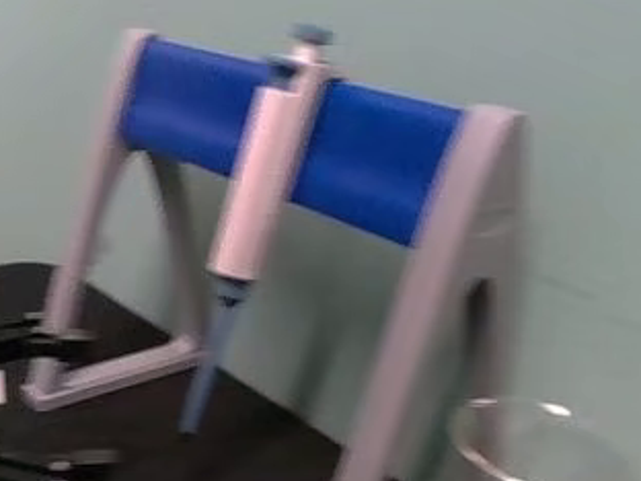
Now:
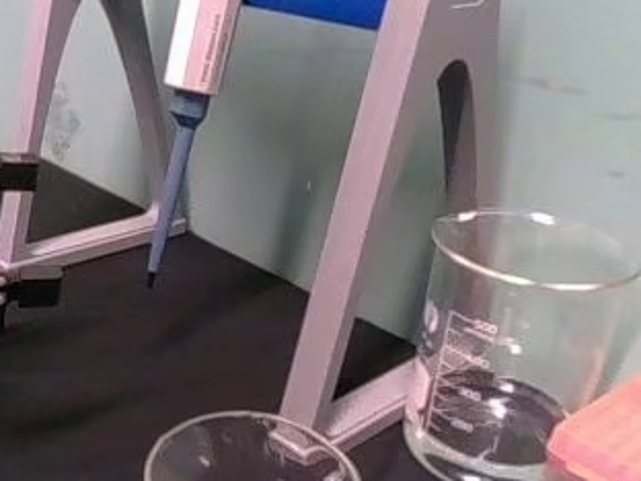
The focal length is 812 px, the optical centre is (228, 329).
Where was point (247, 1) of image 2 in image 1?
[293, 199]
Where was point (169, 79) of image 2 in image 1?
[215, 262]
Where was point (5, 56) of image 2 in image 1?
[42, 173]
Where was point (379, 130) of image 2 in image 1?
[409, 339]
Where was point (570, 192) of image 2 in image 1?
[578, 382]
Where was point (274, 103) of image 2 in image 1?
[302, 259]
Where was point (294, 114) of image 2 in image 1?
[321, 272]
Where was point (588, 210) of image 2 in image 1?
[595, 402]
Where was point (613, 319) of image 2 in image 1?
out of view
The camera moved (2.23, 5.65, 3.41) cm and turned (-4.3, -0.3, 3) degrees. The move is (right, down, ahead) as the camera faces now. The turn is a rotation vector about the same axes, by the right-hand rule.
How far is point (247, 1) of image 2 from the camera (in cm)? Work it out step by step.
Same point in image 1: (293, 199)
Lens distortion: small
With the camera's turn undone = (293, 199) rotated by (4.3, 0.3, -3) degrees = (290, 132)
Parallax in y = 132 - 1 = 131 px
Pixels from centre = 132 - 329 = -197 px
Depth = (focal length * move down - pixels from centre * move ahead) / parallax = (812 * 5.65 - (-197) * 3.41) / 131 = (4587.8 - (-671.77)) / 131 = 5259.57 / 131 = 40.1 cm
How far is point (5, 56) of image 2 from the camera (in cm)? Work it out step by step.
Same point in image 1: (42, 173)
Lens distortion: small
With the camera's turn undone = (42, 173) rotated by (4.3, 0.3, -3) degrees = (34, 119)
Parallax in y = 119 - 56 = 63 px
Pixels from centre = 119 - 329 = -210 px
Depth = (focal length * move down - pixels from centre * move ahead) / parallax = (812 * 5.65 - (-210) * 3.41) / 63 = (4587.8 - (-716.1)) / 63 = 5303.9 / 63 = 84.2 cm
